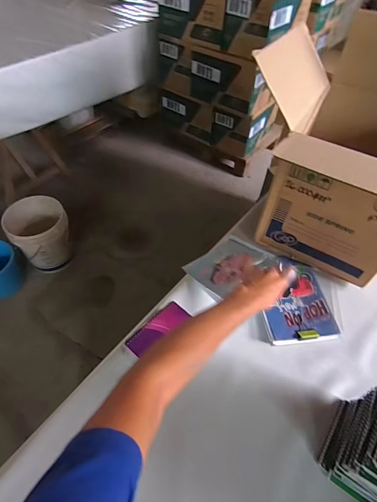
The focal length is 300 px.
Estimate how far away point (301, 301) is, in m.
0.700
